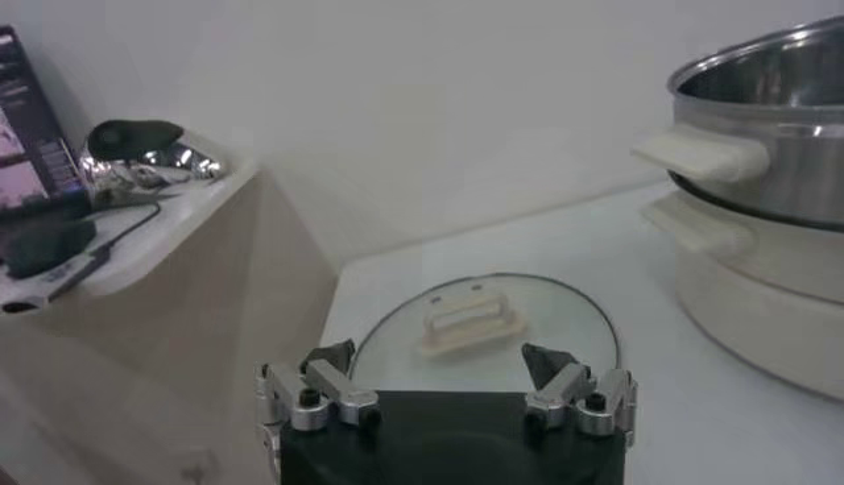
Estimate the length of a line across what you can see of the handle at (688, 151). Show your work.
True size ≈ 8.1 cm
Edges: (645, 141), (766, 170)
Apparent size = √((766 − 645)² + (170 − 141)²) = 124 px
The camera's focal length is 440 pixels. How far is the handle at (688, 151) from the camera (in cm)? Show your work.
Distance = focal length × true size ÷ apparent size = 440 × 8.1 ÷ 124 = 28.7 cm
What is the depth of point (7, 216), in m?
0.65
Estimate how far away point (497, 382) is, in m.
0.42
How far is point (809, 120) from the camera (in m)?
0.24
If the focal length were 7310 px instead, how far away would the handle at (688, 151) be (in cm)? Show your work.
Distance = focal length × true size ÷ apparent size = 7310 × 8.1 ÷ 124 = 477.5 cm
